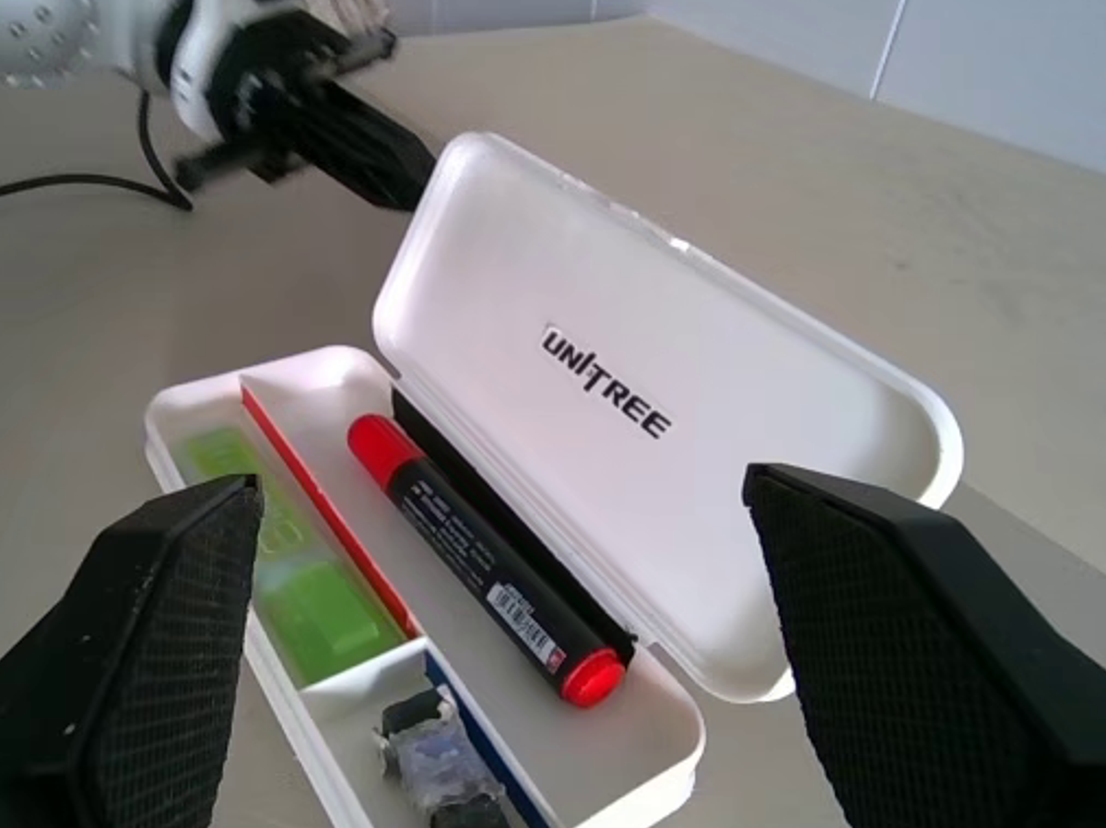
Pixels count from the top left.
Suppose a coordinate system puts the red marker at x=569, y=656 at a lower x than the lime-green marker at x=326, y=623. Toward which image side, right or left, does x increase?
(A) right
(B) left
(B)
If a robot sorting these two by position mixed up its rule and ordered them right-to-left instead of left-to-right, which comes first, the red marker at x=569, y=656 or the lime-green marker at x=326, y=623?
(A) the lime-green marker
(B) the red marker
(B)
